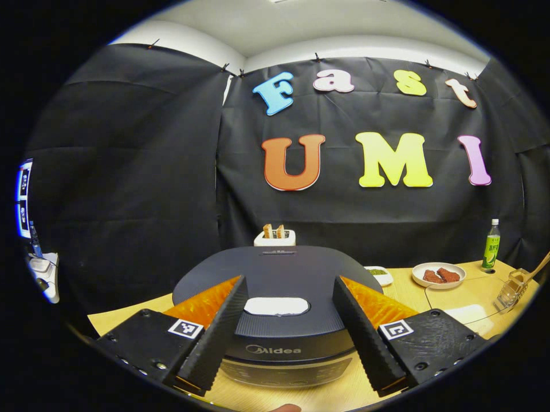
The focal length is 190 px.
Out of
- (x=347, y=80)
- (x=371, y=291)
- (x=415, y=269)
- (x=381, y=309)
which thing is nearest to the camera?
(x=381, y=309)

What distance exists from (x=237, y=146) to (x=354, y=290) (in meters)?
0.939

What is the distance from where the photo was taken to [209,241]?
87.0 centimetres

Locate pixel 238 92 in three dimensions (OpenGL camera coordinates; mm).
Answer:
(-262, 820, -945)

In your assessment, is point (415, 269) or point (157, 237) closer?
point (415, 269)

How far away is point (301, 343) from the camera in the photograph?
0.298 ft

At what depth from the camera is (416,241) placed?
589 mm

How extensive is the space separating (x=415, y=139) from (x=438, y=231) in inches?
19.52

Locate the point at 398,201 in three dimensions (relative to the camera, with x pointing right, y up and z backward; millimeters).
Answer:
(514, 23, -637)

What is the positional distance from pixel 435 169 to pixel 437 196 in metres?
0.142

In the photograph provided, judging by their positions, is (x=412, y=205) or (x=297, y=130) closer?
(x=412, y=205)

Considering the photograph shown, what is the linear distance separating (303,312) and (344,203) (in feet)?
2.230

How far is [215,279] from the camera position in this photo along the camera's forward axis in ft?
0.556

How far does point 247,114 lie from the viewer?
925mm

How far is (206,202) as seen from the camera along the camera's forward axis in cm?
87.2

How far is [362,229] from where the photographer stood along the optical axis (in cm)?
69.0

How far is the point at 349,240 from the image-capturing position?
709mm

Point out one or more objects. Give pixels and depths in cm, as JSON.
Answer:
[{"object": "rice cooker", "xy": [276, 297], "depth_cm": 14.0}]
